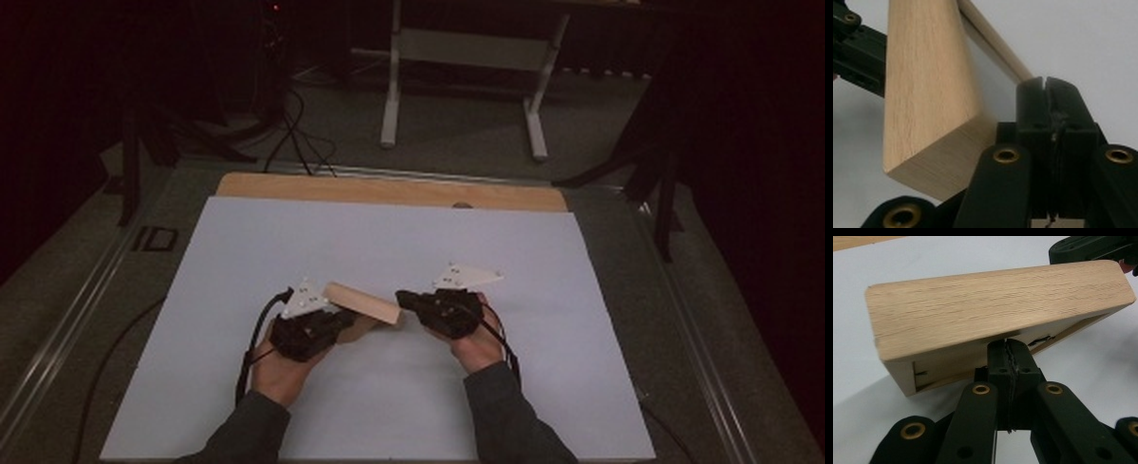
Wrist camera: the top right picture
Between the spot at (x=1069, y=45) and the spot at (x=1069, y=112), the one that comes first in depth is the spot at (x=1069, y=112).
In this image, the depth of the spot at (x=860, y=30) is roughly 6 in.
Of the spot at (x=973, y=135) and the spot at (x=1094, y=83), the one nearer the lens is the spot at (x=973, y=135).
